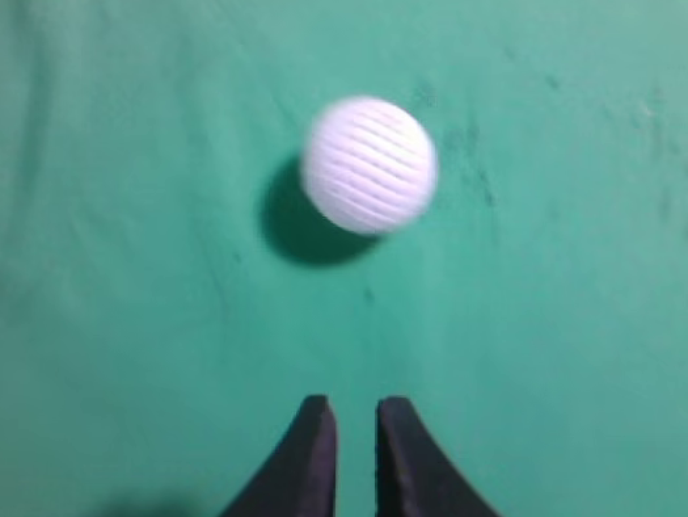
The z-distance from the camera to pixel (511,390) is 21.4 cm.
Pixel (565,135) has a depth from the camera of 21.7 cm.
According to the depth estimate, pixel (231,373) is 22.2 cm from the camera.
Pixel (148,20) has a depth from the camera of 23.1 cm.
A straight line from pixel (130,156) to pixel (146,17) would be 5.0 cm long.
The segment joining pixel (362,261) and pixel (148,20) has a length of 11.5 cm.
